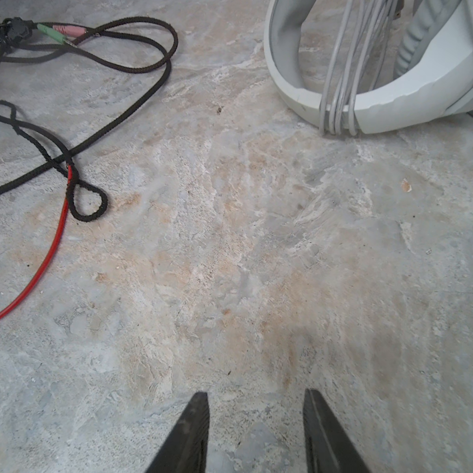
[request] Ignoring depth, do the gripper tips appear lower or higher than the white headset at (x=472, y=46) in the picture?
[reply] lower
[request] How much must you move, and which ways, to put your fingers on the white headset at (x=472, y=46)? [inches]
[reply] right 4.6in, then up 4.6in, then forward 4.3in
